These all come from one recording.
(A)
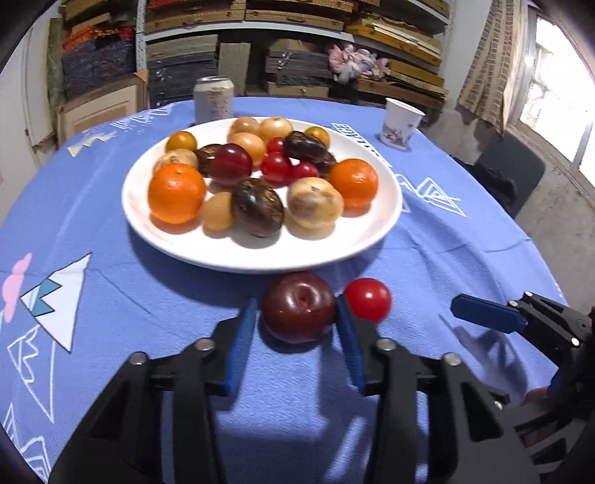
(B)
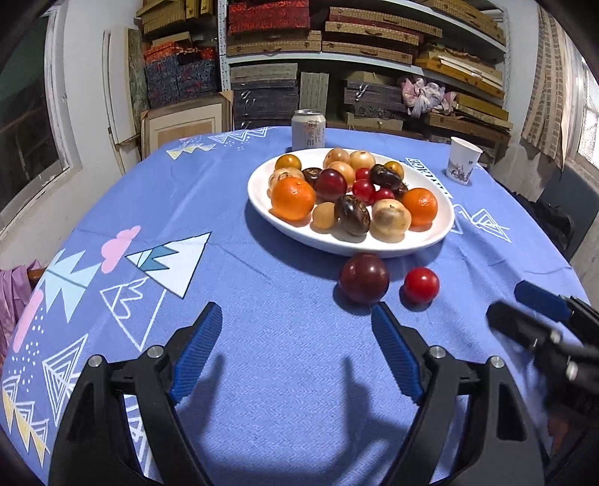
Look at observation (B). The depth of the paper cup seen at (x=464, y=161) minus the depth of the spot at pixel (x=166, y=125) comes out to -78.5 cm.
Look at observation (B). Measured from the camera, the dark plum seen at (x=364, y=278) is 16.1 cm away.
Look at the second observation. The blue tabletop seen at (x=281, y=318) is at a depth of 17.3 cm.
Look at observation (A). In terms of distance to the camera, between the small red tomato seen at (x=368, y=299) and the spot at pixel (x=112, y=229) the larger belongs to the spot at pixel (x=112, y=229).
